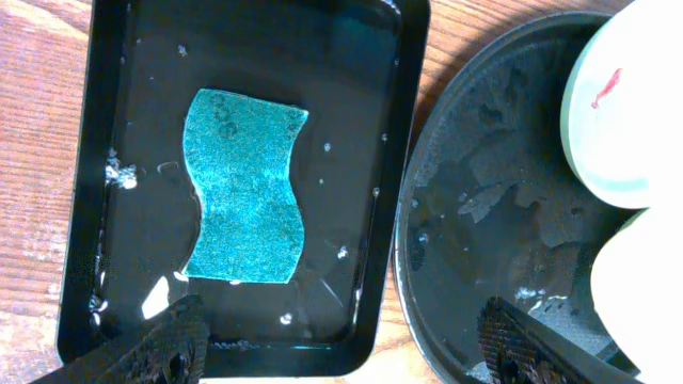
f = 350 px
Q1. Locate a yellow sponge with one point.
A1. I can't answer that: there isn't a yellow sponge in the photo.

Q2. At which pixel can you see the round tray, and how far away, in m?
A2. (x=469, y=160), 0.28 metres

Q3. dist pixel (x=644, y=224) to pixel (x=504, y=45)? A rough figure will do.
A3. 0.22 metres

